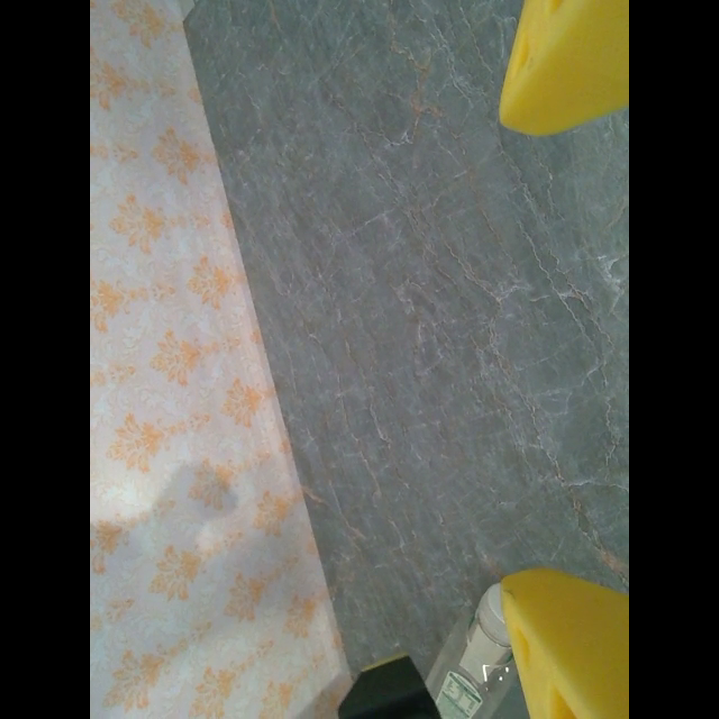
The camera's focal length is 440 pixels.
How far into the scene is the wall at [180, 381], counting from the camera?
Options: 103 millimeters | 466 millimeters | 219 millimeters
466 millimeters
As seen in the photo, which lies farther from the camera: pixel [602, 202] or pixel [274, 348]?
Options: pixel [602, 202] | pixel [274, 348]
pixel [274, 348]
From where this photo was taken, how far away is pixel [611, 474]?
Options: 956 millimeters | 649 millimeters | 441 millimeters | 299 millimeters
299 millimeters
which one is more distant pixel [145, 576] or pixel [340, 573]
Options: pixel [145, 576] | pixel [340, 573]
pixel [340, 573]
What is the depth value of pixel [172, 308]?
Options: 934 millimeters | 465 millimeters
465 millimeters
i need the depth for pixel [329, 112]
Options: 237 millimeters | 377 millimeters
377 millimeters
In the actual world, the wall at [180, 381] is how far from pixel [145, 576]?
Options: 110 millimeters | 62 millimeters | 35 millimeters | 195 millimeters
195 millimeters
